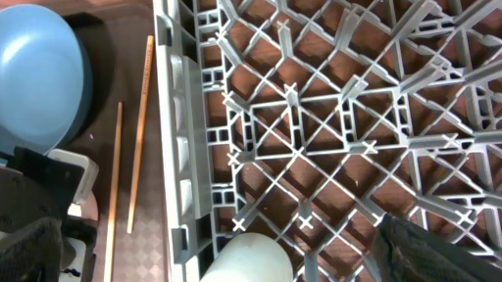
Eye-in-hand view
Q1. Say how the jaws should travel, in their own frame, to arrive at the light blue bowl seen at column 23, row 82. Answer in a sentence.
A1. Measured from the fingertips in the gripper frame, the light blue bowl seen at column 23, row 82 lies 10.5 in left, 2.2 in down and 13.9 in forward.

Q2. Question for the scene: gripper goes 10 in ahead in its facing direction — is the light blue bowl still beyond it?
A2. yes

